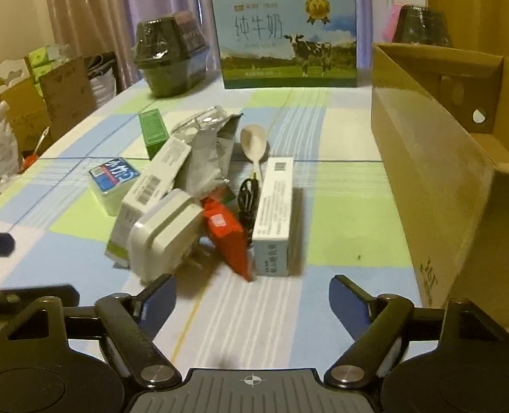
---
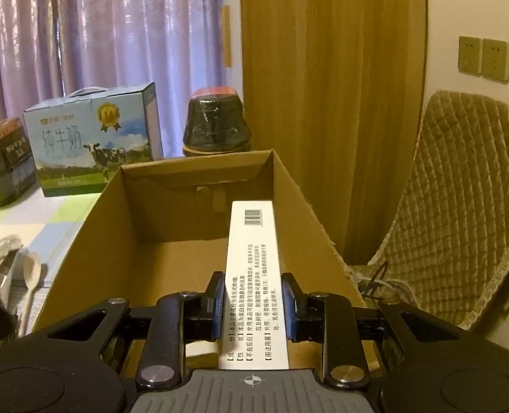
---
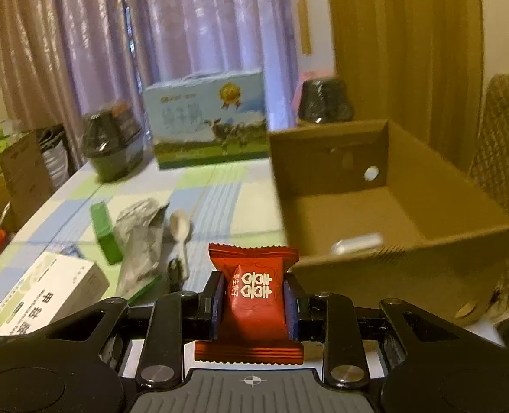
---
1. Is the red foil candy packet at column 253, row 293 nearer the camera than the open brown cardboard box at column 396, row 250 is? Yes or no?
yes
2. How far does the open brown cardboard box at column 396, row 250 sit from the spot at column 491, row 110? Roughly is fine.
Estimated: 80 cm.
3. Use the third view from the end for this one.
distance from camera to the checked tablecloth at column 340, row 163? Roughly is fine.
The camera is 38 cm from the checked tablecloth at column 340, row 163.
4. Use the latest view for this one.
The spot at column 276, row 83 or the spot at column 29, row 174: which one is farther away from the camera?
The spot at column 276, row 83 is more distant.
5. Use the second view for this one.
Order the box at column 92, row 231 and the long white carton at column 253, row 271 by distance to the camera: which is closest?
The nearer one is the long white carton.
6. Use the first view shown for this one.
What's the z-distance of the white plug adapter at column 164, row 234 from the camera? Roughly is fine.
Approximately 22 cm.
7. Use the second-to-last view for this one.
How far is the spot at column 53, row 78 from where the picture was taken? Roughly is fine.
Approximately 130 cm.
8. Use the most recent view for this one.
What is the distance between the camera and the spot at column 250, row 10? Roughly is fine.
139 cm or so.
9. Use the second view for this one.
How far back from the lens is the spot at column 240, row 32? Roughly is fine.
69 cm, roughly.
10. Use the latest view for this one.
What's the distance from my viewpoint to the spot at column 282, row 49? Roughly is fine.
148 cm, roughly.
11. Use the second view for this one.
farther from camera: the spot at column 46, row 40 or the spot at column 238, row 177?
The spot at column 46, row 40, by depth.
